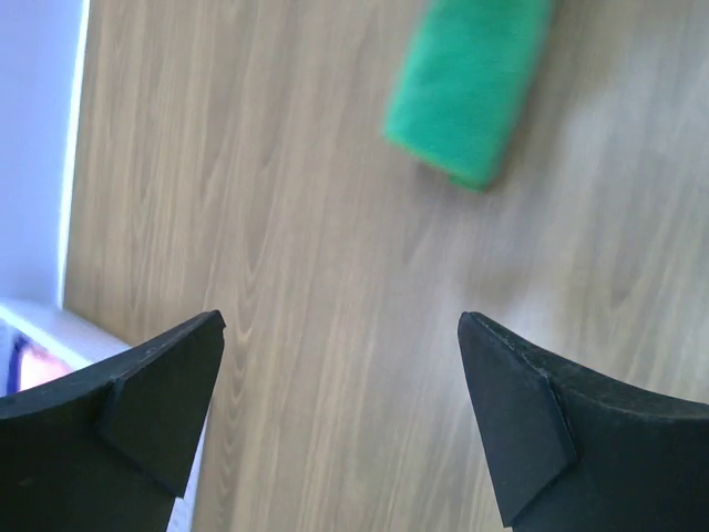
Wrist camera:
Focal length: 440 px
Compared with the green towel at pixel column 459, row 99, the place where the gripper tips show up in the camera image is lower.
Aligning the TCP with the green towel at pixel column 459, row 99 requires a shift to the right.
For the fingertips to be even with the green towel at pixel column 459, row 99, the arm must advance 14.0 cm.
